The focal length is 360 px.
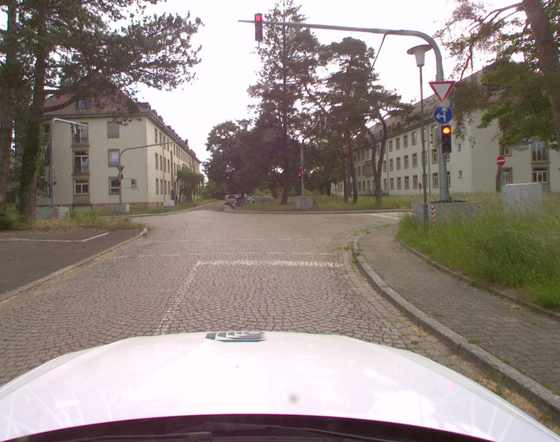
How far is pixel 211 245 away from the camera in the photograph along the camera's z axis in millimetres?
11182

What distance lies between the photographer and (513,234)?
6.23 m

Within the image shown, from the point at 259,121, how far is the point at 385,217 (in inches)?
753

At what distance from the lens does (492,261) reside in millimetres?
5976

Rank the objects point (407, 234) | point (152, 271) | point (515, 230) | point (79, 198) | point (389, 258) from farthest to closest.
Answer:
point (79, 198) → point (407, 234) → point (389, 258) → point (152, 271) → point (515, 230)

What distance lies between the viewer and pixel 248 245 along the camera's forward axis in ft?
36.1

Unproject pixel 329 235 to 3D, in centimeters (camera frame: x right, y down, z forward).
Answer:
(171, 51, 1398)

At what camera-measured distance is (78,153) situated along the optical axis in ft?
143

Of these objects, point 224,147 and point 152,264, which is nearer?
point 152,264

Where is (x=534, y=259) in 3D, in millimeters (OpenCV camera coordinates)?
(3701, 530, 6020)

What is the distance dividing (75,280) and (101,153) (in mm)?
40663

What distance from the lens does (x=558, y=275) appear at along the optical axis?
526 centimetres

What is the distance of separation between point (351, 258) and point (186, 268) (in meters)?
3.95

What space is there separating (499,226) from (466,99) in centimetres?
1123

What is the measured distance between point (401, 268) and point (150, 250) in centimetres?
673

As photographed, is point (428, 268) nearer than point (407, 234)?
Yes

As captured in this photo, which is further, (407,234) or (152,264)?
(407,234)

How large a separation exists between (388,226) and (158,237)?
10.0 meters

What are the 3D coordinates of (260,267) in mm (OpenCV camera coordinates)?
(-473, 944, 7704)

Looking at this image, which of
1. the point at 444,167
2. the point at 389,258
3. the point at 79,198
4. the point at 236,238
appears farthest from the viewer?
the point at 444,167

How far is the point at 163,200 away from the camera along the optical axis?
51818mm

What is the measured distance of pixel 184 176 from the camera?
61.3 meters

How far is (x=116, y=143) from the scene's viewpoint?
138ft
